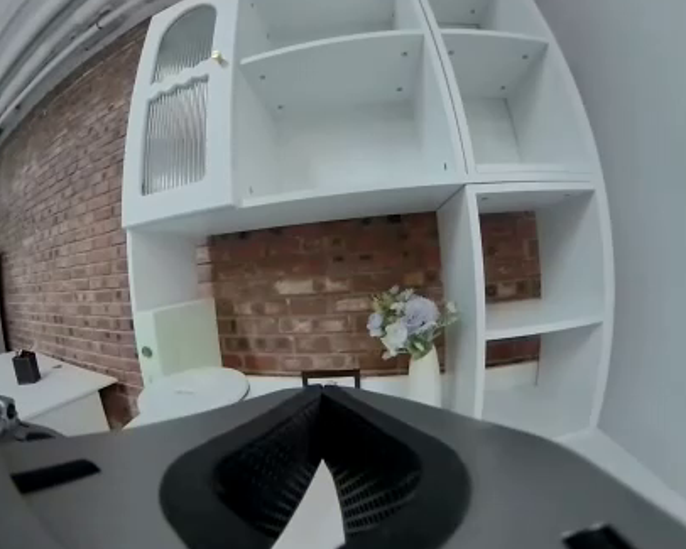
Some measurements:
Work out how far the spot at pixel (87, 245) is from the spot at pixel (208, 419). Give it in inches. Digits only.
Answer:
54.7
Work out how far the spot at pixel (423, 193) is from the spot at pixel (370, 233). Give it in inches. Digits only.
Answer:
11.0
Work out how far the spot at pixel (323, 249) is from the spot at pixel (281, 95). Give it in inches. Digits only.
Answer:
17.0
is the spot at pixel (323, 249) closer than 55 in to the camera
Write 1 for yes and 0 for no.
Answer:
1
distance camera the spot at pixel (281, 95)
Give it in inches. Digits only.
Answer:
21.7
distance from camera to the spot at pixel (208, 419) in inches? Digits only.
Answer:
2.7
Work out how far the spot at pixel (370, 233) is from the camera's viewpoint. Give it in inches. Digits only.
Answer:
28.4
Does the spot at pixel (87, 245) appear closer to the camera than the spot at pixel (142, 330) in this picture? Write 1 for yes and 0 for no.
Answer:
0
